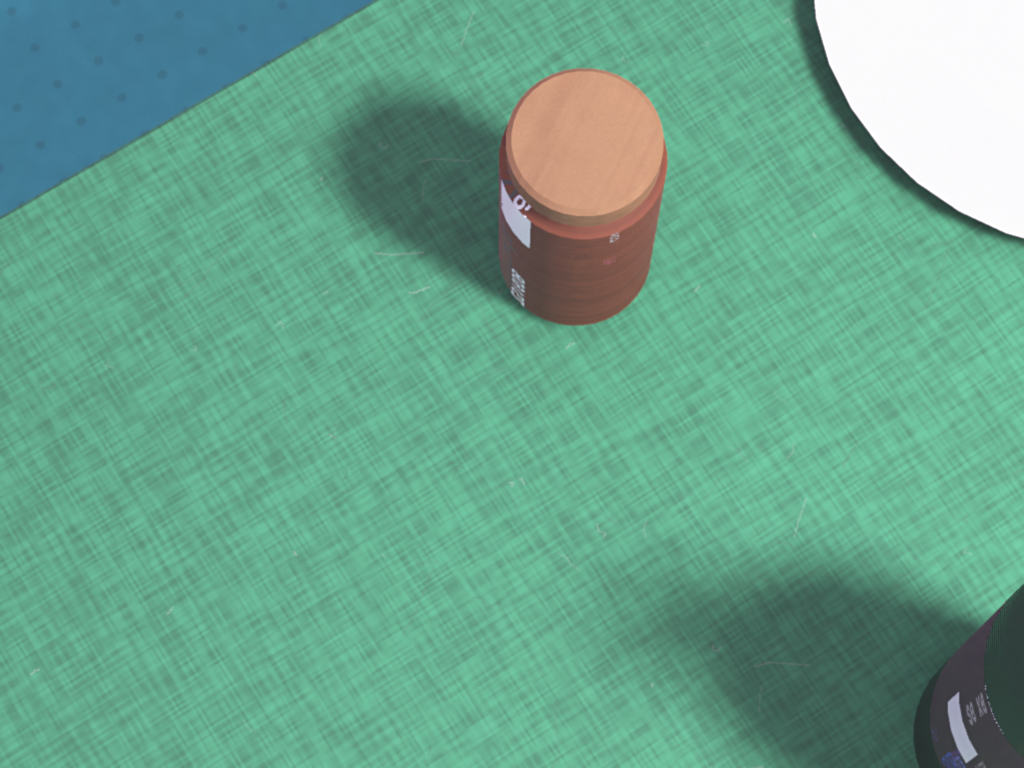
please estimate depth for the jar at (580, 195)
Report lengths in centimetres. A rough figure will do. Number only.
91
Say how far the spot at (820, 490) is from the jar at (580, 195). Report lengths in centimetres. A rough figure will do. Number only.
18
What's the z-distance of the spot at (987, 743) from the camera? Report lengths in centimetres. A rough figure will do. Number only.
86
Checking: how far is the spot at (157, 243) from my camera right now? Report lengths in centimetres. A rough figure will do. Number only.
104
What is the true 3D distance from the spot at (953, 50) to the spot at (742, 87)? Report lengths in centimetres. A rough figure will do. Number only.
9
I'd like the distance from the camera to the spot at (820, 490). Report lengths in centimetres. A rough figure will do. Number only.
102
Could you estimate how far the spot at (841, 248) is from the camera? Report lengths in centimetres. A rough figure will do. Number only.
104
